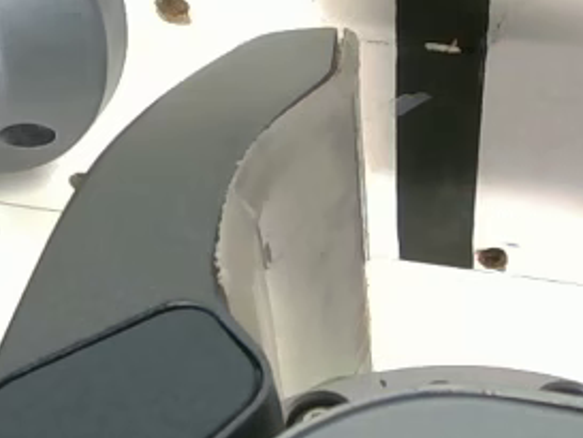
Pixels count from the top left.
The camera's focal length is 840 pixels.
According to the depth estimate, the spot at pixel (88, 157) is 23.4 centimetres from the camera.
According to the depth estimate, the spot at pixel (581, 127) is 18.5 centimetres from the camera.
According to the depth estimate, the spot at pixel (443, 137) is 19.7 centimetres from the camera.
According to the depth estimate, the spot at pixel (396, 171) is 20.9 centimetres from the camera.
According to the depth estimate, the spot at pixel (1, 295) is 29.2 centimetres from the camera.
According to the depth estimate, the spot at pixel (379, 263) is 23.3 centimetres from the camera.
